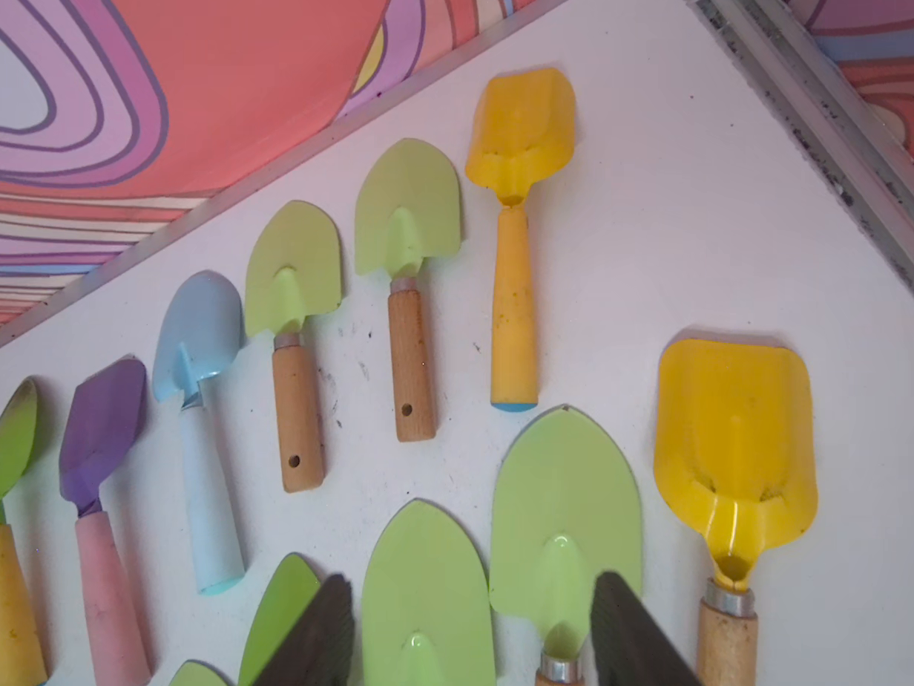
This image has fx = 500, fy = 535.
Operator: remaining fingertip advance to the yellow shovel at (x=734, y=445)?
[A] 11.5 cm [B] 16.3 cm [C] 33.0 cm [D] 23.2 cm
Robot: [A]
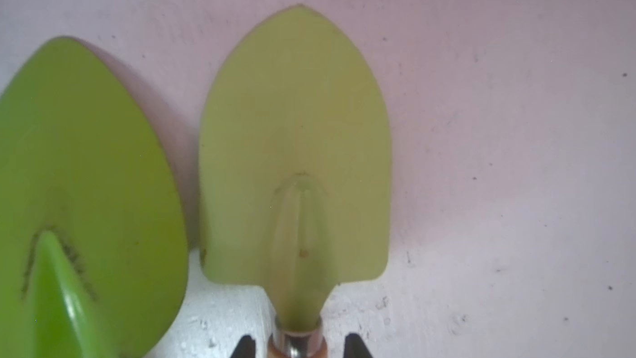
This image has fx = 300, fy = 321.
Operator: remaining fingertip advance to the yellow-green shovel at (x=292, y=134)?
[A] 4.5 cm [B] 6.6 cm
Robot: [A]
